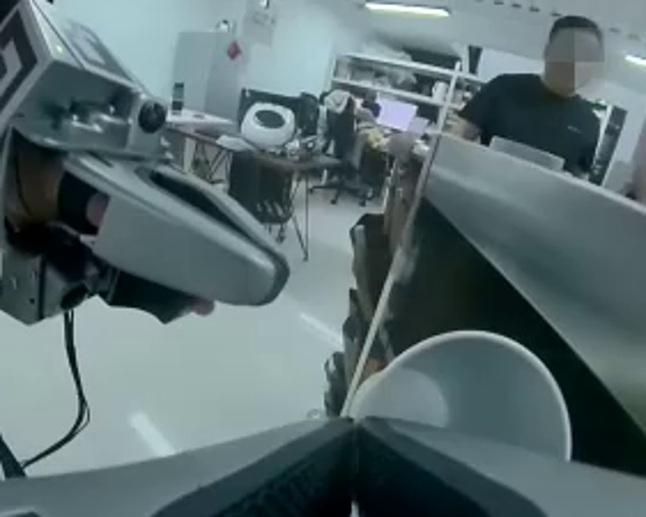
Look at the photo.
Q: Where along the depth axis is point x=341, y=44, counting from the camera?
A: It's 3.97 metres away.
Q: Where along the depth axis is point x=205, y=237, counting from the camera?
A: It's 0.14 metres away.
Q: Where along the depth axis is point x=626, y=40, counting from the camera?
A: It's 2.17 metres away.
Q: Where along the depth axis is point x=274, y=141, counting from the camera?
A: It's 1.93 metres away.
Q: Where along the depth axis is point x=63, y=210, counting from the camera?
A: It's 0.15 metres away.
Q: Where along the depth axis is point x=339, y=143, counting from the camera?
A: It's 3.56 metres away.
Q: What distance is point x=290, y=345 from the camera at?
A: 1.82 metres from the camera.
